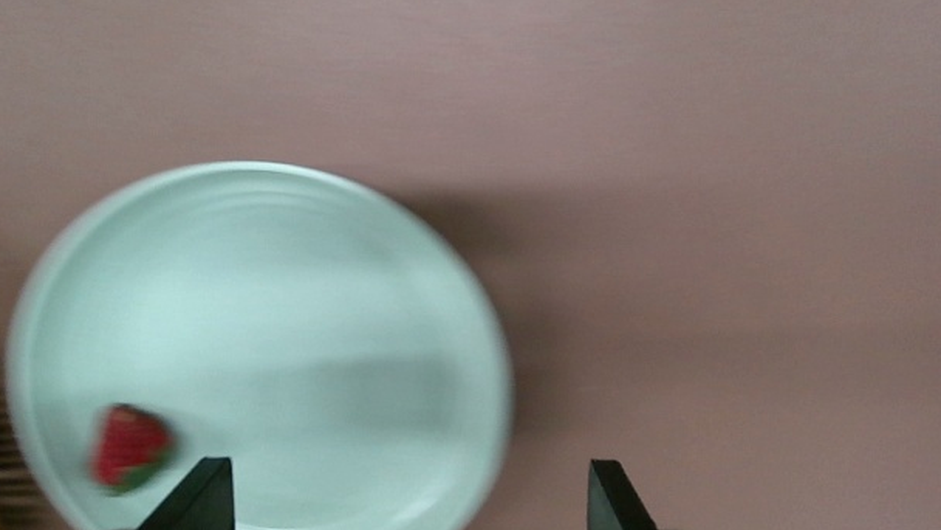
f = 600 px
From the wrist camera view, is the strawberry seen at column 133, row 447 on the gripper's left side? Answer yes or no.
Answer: yes
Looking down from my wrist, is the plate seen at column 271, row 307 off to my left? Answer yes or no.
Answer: yes
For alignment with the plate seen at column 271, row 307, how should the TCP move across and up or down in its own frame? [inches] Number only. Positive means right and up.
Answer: -2.7, 1.1
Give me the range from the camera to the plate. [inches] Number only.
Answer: 10.2
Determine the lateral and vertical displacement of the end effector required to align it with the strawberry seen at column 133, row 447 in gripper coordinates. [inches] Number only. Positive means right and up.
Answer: -4.9, -1.3
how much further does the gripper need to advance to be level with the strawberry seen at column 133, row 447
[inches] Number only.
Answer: 3.4
